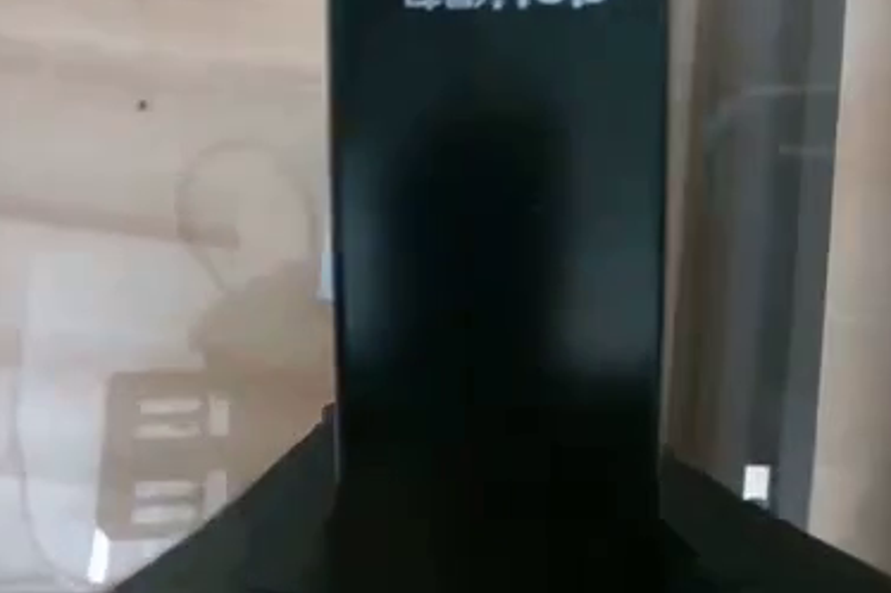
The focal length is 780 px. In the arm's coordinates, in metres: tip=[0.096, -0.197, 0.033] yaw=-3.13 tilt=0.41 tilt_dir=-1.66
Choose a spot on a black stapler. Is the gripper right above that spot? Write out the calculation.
Black stapler: pixel (499, 229)
Spot straight below the gripper: (467, 434)
Gap right in the picture: about -0.003 m
Gap up in the picture: about 0.023 m
Picture right, in the arm's axes = (cos(yaw), sin(yaw)) = (cos(-3.13), sin(-3.13)) = (-1.000, -0.012)
Picture up, in the arm's axes = (-sin(yaw), cos(yaw)) = (0.012, -1.000)
Move = gap right * picture right + gap up * picture up = -0.003 * (-1.000, -0.012) + 0.023 * (0.012, -1.000) = (0.003, -0.023) m
Target = tip + move = (0.096, -0.197) + (0.003, -0.023) = (0.099, -0.220) m
Distance to move = sqrt(0.003^2 + (-0.023)^2) = 0.023 m
Lined up (within 0.02 m)? 0.023 >= 0.02, so no
